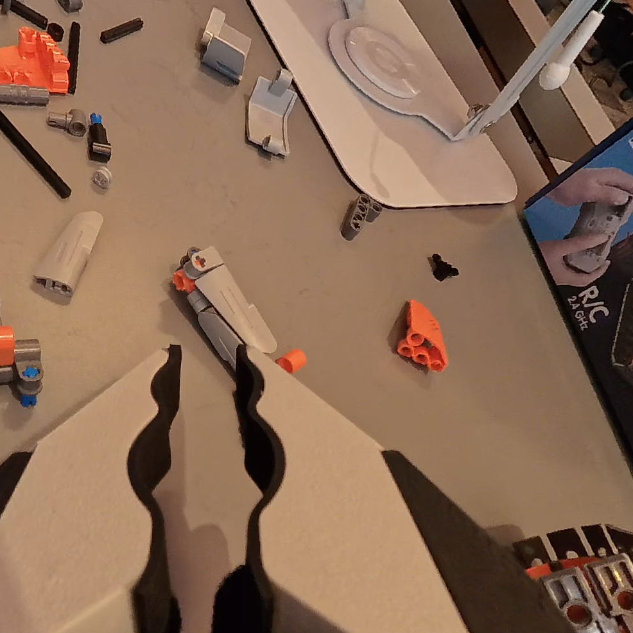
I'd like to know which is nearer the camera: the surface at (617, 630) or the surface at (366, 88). The nearer one is the surface at (617, 630).
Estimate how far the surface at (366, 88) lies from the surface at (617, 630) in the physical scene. It's about 33 cm.
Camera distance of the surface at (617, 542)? Roughly 21 cm from the viewpoint.
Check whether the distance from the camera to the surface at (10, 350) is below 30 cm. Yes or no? yes
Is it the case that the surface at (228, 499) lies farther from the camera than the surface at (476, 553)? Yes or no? yes
